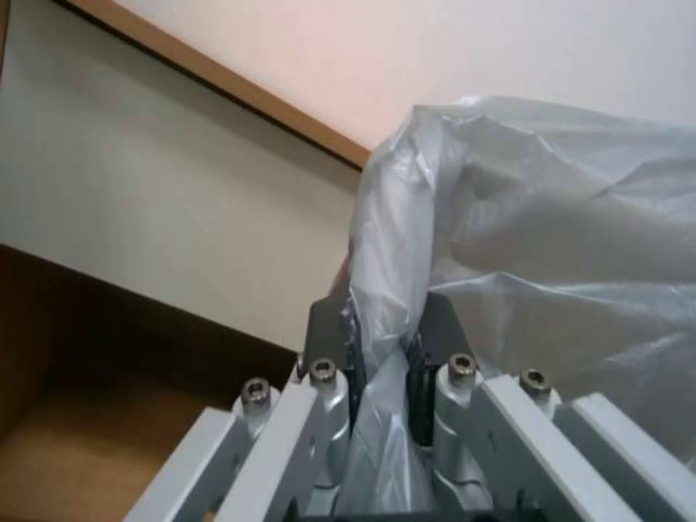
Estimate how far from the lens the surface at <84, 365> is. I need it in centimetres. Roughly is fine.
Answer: approx. 50 cm
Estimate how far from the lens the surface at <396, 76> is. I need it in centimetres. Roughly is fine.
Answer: approx. 49 cm
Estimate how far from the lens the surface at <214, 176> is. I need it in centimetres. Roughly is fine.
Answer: approx. 30 cm
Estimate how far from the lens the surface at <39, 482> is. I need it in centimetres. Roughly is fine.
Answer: approx. 37 cm
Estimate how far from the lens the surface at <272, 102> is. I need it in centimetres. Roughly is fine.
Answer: approx. 28 cm
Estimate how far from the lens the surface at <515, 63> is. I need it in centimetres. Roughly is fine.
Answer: approx. 51 cm
